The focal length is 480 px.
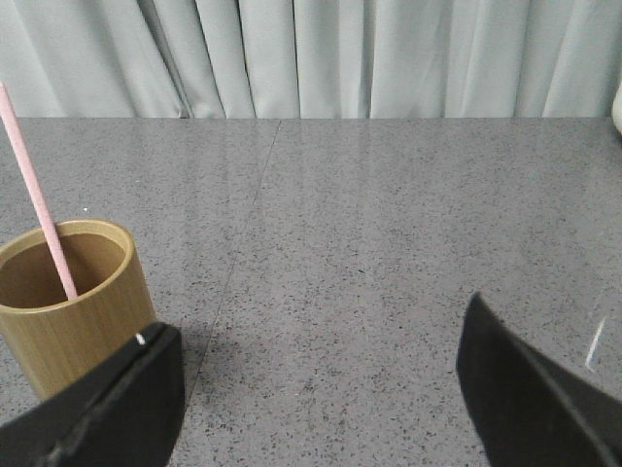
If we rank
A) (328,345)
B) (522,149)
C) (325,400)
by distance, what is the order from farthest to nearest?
(522,149) → (328,345) → (325,400)

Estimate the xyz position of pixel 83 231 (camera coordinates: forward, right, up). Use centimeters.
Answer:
(30.2, -14.1, -0.5)

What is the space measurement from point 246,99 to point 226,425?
53.0 centimetres

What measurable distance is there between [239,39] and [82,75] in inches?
10.04

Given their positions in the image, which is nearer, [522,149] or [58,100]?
[522,149]

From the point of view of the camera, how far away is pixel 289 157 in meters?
0.64

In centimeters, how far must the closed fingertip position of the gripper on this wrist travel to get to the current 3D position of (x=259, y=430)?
23.3

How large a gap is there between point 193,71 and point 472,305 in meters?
0.68

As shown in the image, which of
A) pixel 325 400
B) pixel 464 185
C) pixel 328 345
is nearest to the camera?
pixel 325 400

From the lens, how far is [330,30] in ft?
2.23

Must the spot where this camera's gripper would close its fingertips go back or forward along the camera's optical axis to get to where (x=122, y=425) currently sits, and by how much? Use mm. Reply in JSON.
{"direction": "back", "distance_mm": 32}

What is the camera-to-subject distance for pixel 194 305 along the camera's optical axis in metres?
0.42

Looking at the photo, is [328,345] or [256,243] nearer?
[328,345]

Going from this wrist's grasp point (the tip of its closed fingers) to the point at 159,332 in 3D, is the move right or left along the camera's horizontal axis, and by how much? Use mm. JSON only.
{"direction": "left", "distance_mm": 35}

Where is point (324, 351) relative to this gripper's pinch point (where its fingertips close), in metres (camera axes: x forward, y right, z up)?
(0.256, 0.009, -0.068)

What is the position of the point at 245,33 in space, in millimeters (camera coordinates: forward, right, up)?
(691, -90, 271)

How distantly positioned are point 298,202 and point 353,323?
19.3 centimetres

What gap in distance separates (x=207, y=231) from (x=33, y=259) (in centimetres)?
22.5

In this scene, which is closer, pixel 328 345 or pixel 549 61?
pixel 328 345

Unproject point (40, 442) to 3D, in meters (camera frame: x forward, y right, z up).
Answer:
(0.068, -0.038, -0.031)

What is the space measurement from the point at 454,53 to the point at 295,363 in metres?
0.52

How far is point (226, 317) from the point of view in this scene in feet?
1.33

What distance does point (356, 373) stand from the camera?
355 millimetres

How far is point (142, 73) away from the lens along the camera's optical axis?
740 millimetres

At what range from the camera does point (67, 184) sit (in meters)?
0.60

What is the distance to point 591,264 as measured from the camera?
0.45 meters

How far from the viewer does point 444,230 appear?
49.8 cm
